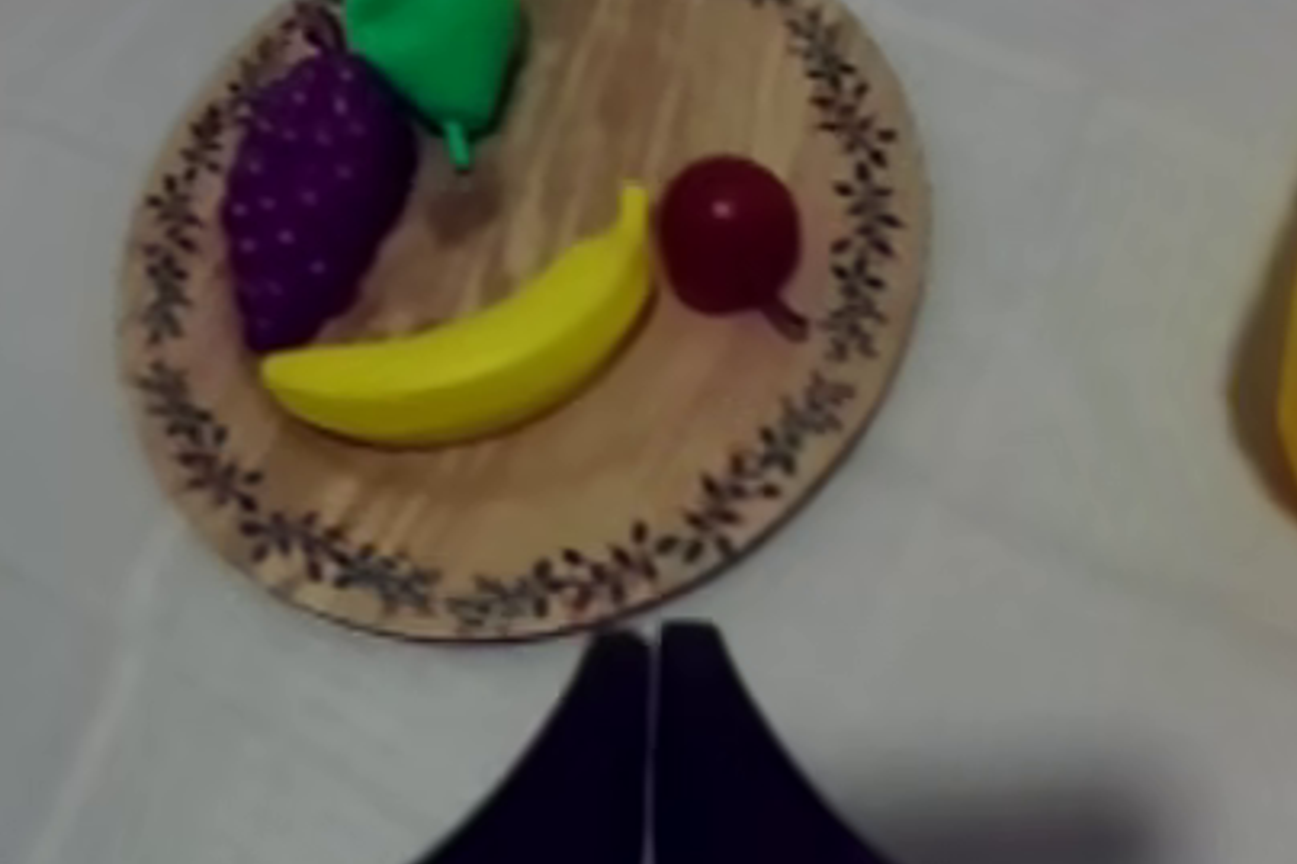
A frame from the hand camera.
1. How much jaw opening does the red fruit at column 733, row 229 require? I need it in m. Digits only.
0.046
2. How far back from the lens is the red fruit at column 733, row 229? I need it in m. Digits only.
0.397
3. Estimate how far from the lens the banana at column 454, row 380 is. I need it in m. Digits only.
0.394
4. What is the true 3D distance from the banana at column 454, row 380 to the red fruit at column 733, row 229? I need it in m. Digits only.
0.101
